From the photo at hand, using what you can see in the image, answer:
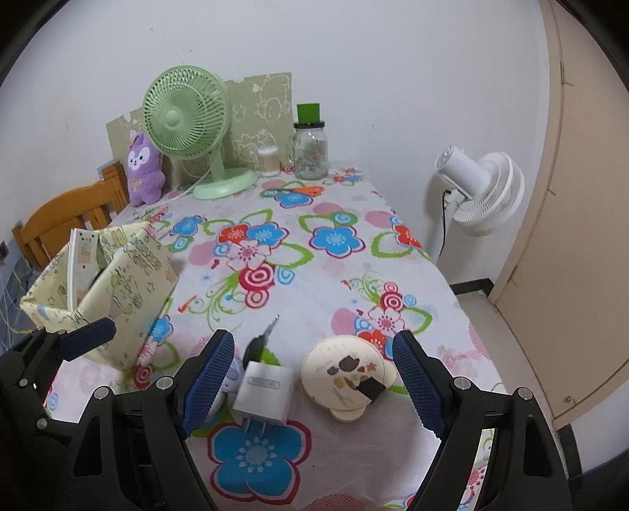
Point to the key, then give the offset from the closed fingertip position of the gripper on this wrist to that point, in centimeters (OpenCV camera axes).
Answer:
(262, 342), offset (-5.0, 3.5, 9.6)

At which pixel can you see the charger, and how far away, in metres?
[267, 389], 0.168 metres

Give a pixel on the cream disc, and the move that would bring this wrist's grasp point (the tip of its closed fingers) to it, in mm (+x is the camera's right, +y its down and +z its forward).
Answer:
(346, 374), offset (28, 52, 62)

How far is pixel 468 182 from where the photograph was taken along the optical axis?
545 mm

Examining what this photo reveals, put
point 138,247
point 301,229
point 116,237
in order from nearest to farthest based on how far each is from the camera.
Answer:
point 138,247, point 116,237, point 301,229

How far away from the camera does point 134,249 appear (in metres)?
0.212

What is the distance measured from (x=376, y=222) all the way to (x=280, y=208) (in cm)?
18.1

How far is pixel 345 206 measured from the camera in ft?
1.440

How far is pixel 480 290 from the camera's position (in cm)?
118.4

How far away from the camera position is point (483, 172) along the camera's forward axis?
1.716 feet

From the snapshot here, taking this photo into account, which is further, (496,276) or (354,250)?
(496,276)

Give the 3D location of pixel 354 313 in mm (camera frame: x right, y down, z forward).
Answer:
(43, 46, 248)

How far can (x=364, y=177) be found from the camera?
0.562 m

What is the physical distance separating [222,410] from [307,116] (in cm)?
54.9

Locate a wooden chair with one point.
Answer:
[67, 220]

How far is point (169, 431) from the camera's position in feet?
0.160

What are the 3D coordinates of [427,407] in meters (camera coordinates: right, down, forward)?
(0.042, 0.050, 0.070)

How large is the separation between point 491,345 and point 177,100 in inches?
58.73

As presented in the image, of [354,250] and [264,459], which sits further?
[354,250]

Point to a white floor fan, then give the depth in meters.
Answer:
(480, 193), 0.543 meters

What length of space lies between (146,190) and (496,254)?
4.877 ft

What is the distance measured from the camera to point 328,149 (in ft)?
2.105
